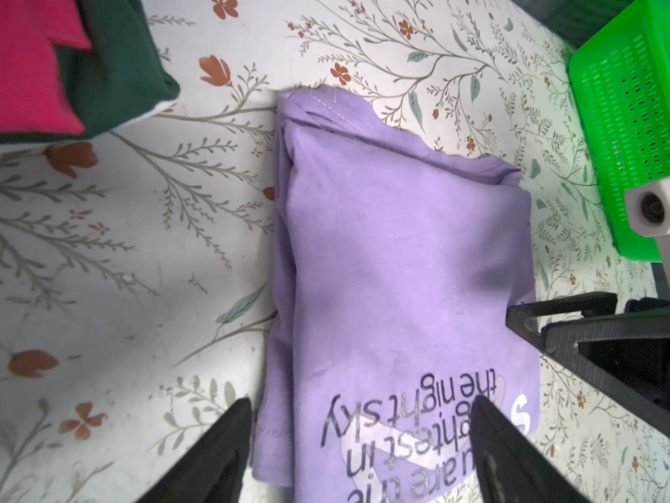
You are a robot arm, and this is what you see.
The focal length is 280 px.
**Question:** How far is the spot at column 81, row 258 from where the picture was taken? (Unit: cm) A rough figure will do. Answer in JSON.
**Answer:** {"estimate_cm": 12}

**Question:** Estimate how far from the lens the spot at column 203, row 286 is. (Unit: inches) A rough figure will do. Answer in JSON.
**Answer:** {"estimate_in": 5}

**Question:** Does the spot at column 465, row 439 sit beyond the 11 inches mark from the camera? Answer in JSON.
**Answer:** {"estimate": false}

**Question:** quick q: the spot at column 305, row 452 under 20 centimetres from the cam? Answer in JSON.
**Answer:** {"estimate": true}

